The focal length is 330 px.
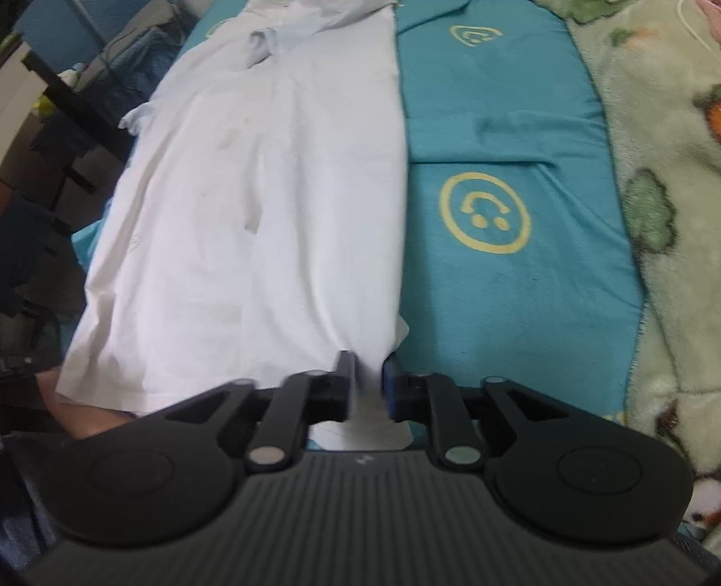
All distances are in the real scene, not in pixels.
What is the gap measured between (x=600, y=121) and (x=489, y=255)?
21.2cm

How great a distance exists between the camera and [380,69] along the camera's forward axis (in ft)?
0.99

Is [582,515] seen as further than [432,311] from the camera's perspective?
No

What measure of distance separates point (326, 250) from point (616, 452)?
0.20m

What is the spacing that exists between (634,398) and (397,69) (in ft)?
1.24

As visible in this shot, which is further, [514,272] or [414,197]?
[414,197]

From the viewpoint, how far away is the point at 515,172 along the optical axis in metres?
0.26

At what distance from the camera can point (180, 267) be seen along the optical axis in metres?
0.28

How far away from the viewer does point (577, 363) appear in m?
0.20

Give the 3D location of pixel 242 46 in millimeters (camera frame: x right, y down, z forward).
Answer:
(-195, -365, 411)

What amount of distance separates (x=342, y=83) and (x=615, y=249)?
1.001 feet

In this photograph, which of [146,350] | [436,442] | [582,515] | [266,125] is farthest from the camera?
[266,125]

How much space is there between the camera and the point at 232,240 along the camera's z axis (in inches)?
10.63

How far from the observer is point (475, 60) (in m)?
0.33

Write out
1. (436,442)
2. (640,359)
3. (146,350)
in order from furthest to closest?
1. (146,350)
2. (640,359)
3. (436,442)

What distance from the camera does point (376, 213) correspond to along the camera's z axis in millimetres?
234

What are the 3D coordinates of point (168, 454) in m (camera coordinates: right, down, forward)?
(-0.039, 0.035, 0.051)

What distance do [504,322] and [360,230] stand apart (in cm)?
11.9

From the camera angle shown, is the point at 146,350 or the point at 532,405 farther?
the point at 146,350

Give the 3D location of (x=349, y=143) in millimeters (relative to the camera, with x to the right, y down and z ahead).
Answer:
(-14, -114, 269)

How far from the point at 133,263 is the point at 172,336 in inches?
4.46

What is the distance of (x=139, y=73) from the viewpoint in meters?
0.72

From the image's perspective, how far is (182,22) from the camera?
0.75 metres
